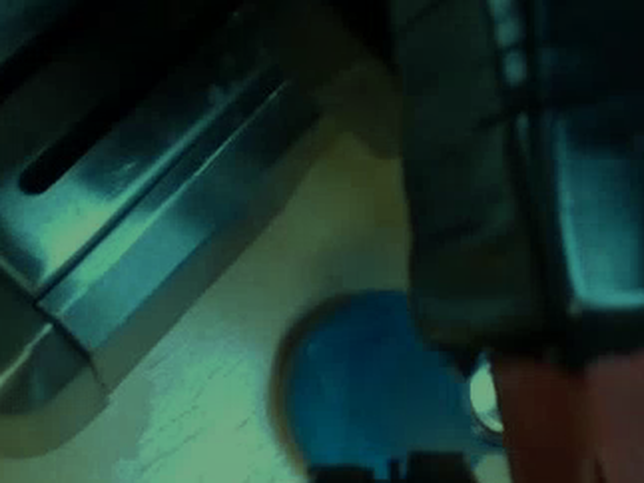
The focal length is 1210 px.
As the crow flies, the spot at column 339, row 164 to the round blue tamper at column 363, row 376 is 5.9 centimeters.
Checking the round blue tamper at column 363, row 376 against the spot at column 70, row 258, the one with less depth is the spot at column 70, row 258.
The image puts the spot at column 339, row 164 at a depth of 29.2 centimeters.
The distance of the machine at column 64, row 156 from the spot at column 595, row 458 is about 14.9 centimeters.
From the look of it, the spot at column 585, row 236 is 8.8 centimeters from the camera.
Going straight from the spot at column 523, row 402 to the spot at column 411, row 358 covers 17.0 centimeters.
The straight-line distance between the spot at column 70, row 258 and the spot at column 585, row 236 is 13.7 centimeters.
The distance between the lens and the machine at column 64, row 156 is 21.5 centimeters.
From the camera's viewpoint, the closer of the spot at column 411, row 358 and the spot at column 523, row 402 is the spot at column 523, row 402.
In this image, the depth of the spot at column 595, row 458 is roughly 8.3 centimeters.
